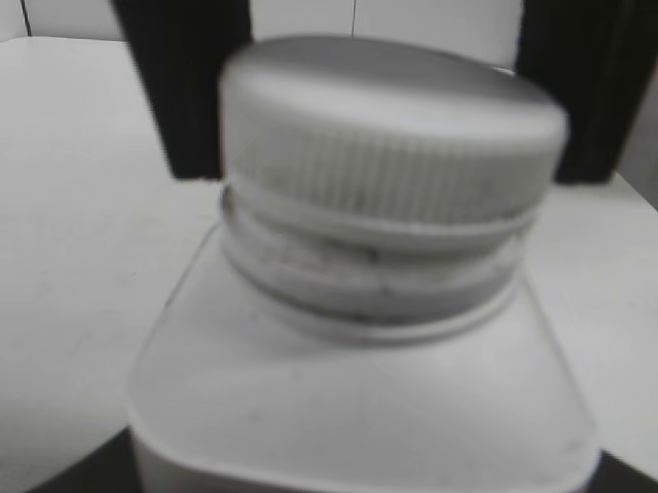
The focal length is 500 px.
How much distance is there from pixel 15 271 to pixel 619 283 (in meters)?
0.28

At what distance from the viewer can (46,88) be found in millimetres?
447

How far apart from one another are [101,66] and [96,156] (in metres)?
0.23

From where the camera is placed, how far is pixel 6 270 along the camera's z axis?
0.22 m

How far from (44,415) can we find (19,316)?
55 mm

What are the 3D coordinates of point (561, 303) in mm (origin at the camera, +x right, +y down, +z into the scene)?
(105, 33, 231)

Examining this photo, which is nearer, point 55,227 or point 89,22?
point 55,227

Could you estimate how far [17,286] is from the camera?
0.703 feet

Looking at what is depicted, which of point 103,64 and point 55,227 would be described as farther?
point 103,64

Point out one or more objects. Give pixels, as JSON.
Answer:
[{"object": "cap", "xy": [391, 134]}]

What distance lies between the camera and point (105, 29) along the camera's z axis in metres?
0.61

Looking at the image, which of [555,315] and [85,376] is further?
[555,315]

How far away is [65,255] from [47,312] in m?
0.04

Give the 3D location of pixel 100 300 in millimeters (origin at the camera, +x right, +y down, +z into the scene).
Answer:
(-94, 29, 210)

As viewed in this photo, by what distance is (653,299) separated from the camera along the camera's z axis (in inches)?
9.37

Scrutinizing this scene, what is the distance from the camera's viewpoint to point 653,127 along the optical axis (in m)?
0.64

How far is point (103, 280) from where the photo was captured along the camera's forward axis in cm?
22.2

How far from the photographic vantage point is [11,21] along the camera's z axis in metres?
0.59
